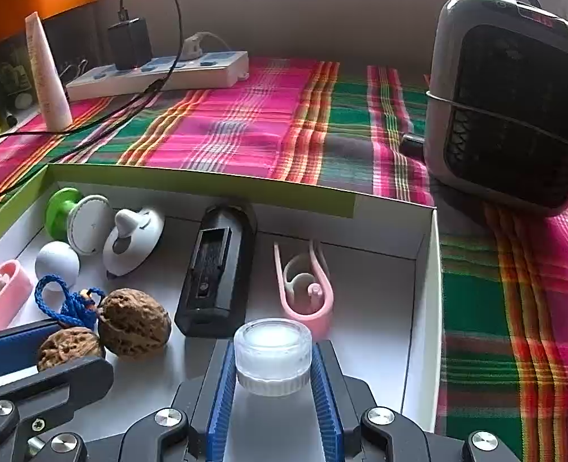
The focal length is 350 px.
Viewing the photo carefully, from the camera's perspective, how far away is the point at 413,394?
0.113 meters

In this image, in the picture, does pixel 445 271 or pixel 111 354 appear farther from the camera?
pixel 445 271

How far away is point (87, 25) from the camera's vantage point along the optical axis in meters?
0.484

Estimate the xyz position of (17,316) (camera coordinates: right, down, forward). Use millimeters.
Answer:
(-148, 44, 147)

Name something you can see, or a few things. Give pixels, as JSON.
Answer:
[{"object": "small clear jar", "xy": [272, 354]}]

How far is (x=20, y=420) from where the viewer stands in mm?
68

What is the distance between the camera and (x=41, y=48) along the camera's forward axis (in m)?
0.263

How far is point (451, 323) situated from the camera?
144mm

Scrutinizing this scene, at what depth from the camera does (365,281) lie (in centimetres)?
16.0

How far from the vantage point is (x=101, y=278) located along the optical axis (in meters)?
0.166

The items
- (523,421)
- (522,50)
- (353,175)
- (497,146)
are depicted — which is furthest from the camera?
(353,175)

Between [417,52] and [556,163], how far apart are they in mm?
365

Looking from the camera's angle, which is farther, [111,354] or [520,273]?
[520,273]

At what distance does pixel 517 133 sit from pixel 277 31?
0.428 metres

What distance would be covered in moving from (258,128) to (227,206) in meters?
0.134

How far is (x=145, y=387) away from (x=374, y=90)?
0.354 m

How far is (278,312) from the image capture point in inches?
5.88

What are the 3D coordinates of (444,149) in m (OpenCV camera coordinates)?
(0.098, -0.051, 0.194)
